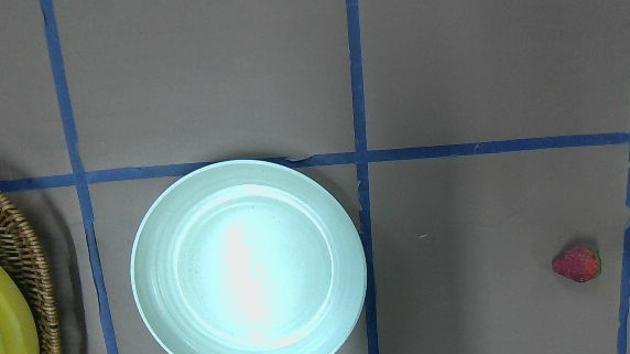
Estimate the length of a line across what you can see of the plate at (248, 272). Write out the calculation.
True span ≈ 19.8 cm
Edges: (133, 245), (363, 297)
Span in the image = √((363 - 133)² + (297 - 245)²) = 236 px
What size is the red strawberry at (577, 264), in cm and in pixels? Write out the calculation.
True span ≈ 4.0 cm
Edges: (552, 264), (600, 264)
Span in the image = 600 - 552 = 48 px
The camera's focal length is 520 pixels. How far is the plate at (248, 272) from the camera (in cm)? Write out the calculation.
Distance from the camera = focal length · true span / span in the image = 520 · 19.8 / 236 = 43.6 cm
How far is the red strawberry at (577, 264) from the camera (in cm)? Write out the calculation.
Distance from the camera = focal length · true span / span in the image = 520 · 4.0 / 48 = 43.3 cm
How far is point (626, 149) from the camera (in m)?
0.45
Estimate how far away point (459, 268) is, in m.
0.47
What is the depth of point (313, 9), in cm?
41.0
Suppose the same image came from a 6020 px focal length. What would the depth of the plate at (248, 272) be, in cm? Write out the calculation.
Distance from the camera = focal length · true span / span in the image = 6020 · 19.8 / 236 = 505.1 cm
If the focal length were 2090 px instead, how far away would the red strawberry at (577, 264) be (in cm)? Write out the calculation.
Distance from the camera = focal length · true span / span in the image = 2090 · 4.0 / 48 = 174.2 cm
